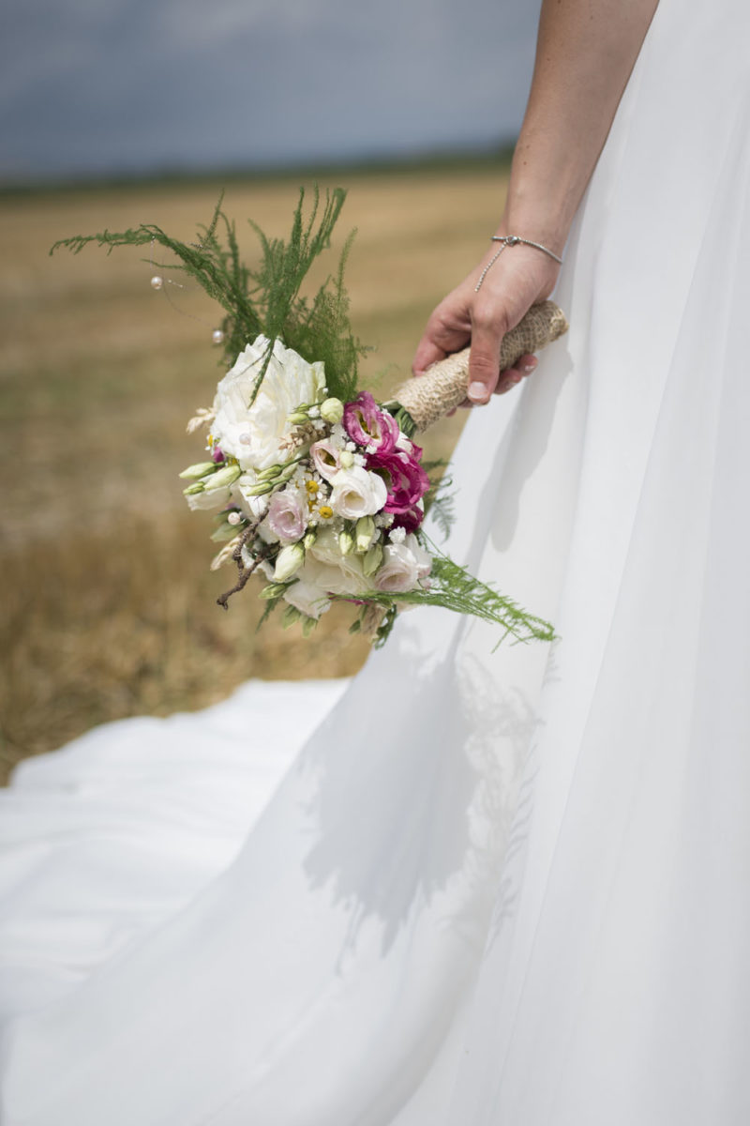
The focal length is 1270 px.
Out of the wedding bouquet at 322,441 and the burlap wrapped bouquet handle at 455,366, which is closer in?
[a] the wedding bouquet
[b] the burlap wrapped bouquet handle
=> a
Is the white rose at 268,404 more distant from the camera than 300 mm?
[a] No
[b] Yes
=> b
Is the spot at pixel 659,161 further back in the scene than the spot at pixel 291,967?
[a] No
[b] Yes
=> a
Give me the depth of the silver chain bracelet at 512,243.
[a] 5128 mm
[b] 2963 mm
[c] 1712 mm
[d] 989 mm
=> d
